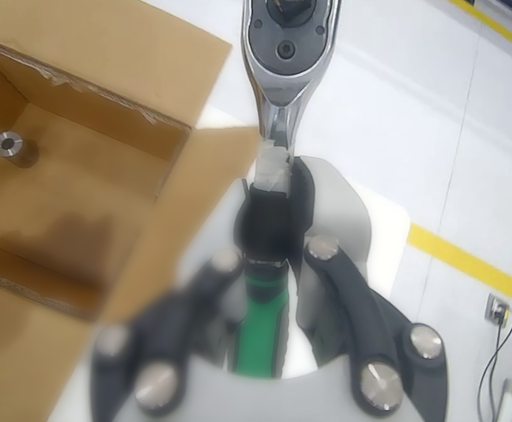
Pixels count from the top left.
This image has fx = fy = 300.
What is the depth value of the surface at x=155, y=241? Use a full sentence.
From where the picture was taken, the surface at x=155, y=241 is about 0.324 m away.
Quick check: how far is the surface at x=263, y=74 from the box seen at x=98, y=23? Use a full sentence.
distance from the surface at x=263, y=74 to the box seen at x=98, y=23 is roughly 0.365 m
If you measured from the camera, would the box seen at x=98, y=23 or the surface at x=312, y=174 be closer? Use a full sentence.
In this photo, of the box seen at x=98, y=23 and the surface at x=312, y=174, the one closer to the camera is the surface at x=312, y=174.
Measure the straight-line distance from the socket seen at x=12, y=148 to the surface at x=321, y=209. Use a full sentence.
The socket seen at x=12, y=148 and the surface at x=321, y=209 sit about 0.503 m from each other.
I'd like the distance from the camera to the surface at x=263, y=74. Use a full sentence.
The z-distance from the camera to the surface at x=263, y=74 is 0.097 m.
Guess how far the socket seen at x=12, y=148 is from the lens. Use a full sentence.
The image puts the socket seen at x=12, y=148 at a depth of 0.431 m.
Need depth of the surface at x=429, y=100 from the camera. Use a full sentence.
The distance between the lens and the surface at x=429, y=100 is 1.426 m.
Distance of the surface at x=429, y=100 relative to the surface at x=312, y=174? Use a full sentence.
The vector from the surface at x=312, y=174 to the surface at x=429, y=100 has a length of 1.678 m.
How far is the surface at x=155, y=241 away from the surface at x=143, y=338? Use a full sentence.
Measured in 3D, the distance from the surface at x=155, y=241 to the surface at x=143, y=338 is 0.252 m.
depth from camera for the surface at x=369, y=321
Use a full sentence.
Along the camera's viewing axis, the surface at x=369, y=321 is 0.070 m out.
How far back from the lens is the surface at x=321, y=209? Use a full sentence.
The surface at x=321, y=209 is at a depth of 0.091 m.
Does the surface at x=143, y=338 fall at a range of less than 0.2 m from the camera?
Yep.
